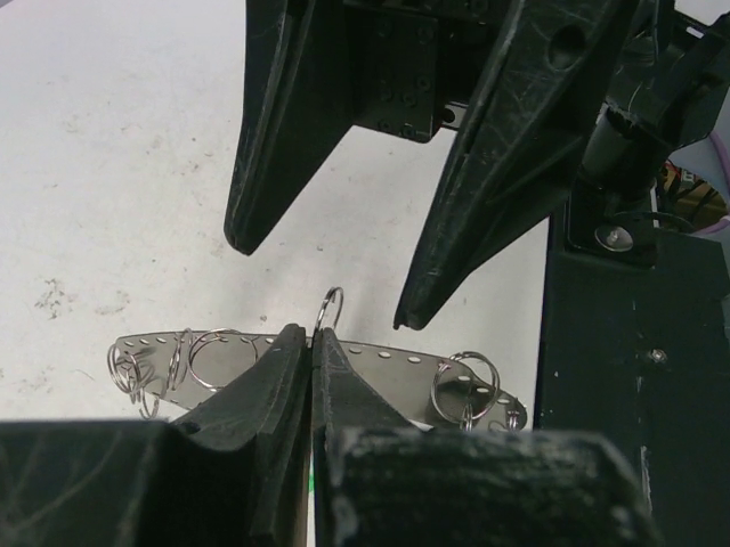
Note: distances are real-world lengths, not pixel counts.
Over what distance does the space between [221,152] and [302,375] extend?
0.39 metres

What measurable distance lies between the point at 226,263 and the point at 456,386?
10.02 inches

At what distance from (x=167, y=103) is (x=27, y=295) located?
0.25 m

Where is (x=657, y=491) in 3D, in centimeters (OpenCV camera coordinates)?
(17.3, 13.0, 30.2)

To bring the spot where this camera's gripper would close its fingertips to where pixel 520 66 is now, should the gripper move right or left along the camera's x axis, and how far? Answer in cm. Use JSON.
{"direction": "right", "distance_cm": 5.4}

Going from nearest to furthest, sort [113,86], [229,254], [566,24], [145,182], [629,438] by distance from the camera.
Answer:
[566,24], [629,438], [229,254], [145,182], [113,86]

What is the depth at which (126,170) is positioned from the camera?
43.7 centimetres

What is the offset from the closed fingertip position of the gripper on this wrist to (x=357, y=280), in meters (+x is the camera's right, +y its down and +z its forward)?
(0.010, -0.013, 0.233)

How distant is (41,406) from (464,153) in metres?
0.31

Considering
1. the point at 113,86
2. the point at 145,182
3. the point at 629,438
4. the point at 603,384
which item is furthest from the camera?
the point at 113,86

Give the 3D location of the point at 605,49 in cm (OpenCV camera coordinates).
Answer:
(6.1, -5.7, 13.0)

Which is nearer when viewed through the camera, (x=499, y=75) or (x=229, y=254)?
(x=499, y=75)

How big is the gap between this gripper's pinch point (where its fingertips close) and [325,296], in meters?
0.22

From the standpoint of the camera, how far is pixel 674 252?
42.2 cm

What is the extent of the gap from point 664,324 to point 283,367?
1.185 ft

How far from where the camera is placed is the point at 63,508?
0.03 metres

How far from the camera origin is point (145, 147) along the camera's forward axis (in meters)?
0.46

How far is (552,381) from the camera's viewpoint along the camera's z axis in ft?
1.12

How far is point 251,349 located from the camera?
0.17m

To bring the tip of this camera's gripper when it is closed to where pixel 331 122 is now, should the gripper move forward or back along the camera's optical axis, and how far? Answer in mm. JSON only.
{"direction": "forward", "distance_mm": 36}

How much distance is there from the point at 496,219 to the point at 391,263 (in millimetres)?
240

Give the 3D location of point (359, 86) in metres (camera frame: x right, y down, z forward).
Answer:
(-0.002, -0.071, 0.188)

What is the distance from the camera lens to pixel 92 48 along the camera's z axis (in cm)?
55.7

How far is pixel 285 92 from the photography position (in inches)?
6.00

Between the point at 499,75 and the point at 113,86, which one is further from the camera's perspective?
the point at 113,86

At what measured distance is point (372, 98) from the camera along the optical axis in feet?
0.62

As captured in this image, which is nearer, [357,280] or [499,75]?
[499,75]
